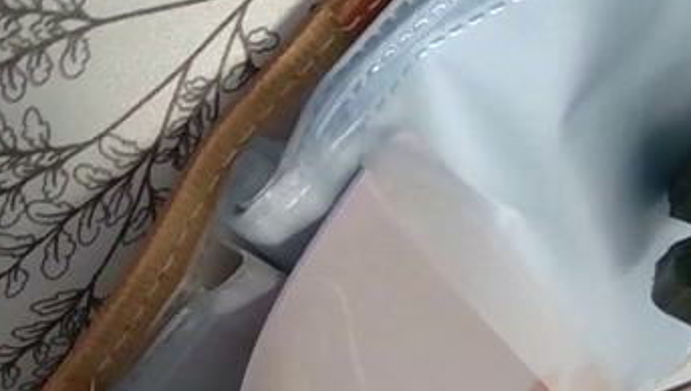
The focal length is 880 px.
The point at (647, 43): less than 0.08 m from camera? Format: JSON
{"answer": false}
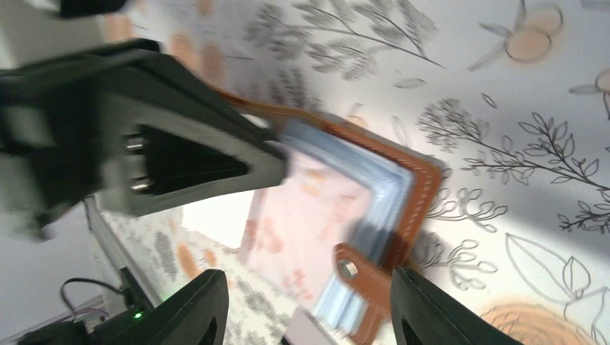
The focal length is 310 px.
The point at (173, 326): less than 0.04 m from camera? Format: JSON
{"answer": false}
